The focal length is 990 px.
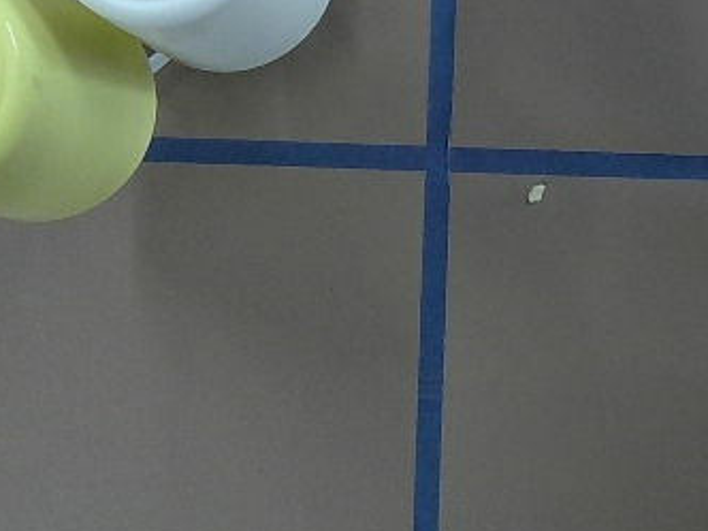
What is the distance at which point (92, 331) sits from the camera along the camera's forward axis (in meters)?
0.400

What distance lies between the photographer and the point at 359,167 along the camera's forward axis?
38.8 cm

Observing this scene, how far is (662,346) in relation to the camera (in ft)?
1.255

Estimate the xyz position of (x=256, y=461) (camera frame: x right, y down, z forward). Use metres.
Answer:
(-0.037, 0.076, 0.398)

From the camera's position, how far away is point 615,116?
1.241 feet

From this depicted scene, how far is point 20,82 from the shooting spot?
0.239 metres

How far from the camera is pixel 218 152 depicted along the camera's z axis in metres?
0.392

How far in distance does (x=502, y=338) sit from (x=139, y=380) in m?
0.142

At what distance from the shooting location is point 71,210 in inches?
11.88

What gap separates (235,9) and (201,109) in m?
0.145

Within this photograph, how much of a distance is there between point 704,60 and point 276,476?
0.233 meters

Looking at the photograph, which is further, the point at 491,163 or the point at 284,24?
the point at 491,163

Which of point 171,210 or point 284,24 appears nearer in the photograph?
point 284,24

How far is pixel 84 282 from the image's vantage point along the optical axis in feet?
1.308

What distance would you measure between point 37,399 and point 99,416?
0.025 m

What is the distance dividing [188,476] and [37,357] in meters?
0.075

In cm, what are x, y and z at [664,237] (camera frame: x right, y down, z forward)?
(12.1, -1.1, 38.0)

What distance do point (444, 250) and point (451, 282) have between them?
1.3 cm

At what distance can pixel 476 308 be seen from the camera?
0.388 meters

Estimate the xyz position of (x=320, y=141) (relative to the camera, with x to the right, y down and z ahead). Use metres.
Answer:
(-0.013, -0.048, 0.388)
